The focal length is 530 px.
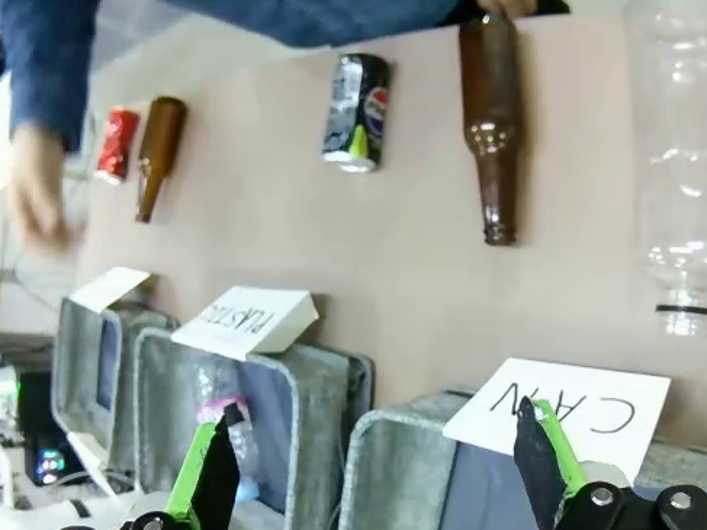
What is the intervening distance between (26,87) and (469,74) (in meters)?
0.400

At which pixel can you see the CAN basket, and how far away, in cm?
(389, 487), 38.2 cm

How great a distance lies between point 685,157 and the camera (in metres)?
0.320

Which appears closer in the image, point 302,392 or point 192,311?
point 302,392

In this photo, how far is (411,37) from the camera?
19.95 inches

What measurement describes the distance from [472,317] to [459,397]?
0.068 m

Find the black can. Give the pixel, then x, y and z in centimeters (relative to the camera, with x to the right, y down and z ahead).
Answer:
(356, 112), at (0.3, -14.3, 48.2)

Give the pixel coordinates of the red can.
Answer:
(115, 145)

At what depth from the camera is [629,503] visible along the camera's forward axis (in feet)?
0.301

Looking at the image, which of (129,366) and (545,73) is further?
(129,366)

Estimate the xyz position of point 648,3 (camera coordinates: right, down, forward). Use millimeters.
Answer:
(230, -209, 335)

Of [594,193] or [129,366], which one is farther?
[129,366]

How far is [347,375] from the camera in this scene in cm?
46.1

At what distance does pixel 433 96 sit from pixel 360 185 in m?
0.115

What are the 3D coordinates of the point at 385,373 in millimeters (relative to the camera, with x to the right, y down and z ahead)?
(29, 99, 476)

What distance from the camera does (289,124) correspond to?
2.030ft

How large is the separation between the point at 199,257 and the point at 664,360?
560mm

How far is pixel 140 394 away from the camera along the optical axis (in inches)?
22.13

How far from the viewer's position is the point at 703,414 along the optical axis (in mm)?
300

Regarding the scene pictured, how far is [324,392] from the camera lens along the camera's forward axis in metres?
0.424
